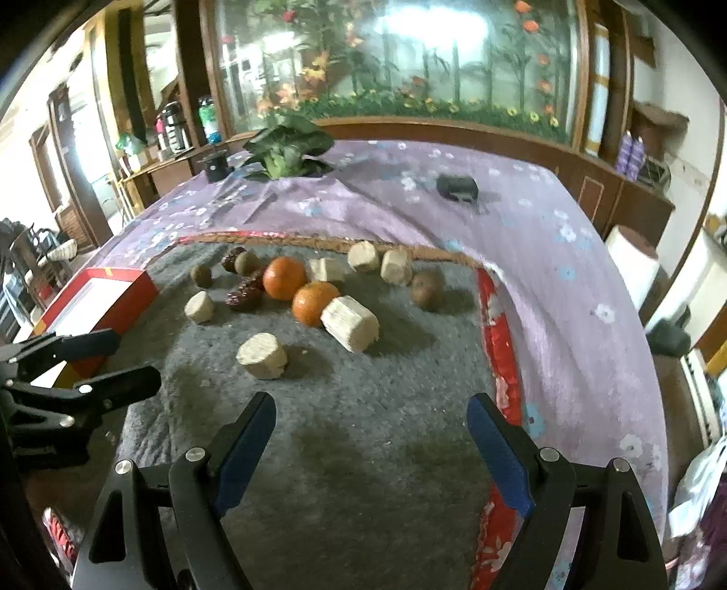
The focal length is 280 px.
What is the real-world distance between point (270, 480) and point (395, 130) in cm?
130.3

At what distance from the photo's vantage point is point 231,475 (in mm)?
67

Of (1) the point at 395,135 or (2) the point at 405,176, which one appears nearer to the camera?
(2) the point at 405,176

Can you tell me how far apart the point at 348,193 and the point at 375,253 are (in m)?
0.149

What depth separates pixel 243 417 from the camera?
90 mm

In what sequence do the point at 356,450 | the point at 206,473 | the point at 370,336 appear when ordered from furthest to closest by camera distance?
1. the point at 370,336
2. the point at 356,450
3. the point at 206,473

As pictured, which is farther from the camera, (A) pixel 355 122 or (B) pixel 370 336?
(A) pixel 355 122

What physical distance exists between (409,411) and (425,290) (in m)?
0.080

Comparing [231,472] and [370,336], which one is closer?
[231,472]

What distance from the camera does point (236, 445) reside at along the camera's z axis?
7.5 centimetres

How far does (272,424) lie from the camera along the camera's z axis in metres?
0.108

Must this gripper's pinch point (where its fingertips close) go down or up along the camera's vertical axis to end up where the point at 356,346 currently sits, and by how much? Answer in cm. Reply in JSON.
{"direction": "up", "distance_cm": 2.2}

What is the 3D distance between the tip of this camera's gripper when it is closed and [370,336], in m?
0.052

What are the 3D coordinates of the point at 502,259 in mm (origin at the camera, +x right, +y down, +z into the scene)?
(130, -61, 241)

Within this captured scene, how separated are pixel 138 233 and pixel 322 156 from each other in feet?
1.328

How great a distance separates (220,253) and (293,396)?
0.630ft

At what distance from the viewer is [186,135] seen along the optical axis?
3.932 ft

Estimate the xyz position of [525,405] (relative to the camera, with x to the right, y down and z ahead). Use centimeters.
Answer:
(9.4, 4.9, 14.2)

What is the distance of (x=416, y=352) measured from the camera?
17.4cm

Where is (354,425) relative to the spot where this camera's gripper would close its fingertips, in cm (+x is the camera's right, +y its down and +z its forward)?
(-0.7, 2.0, 1.6)

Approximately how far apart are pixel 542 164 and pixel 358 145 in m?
0.970

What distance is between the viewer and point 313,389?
162mm

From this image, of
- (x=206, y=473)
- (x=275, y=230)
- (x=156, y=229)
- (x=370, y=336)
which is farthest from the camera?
(x=156, y=229)

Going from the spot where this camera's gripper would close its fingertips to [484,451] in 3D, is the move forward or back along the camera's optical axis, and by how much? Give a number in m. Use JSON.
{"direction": "back", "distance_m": 0.039}

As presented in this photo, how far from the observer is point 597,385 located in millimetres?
144

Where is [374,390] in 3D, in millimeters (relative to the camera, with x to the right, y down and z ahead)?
(5, 39, 159)

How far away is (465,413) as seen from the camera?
0.143m
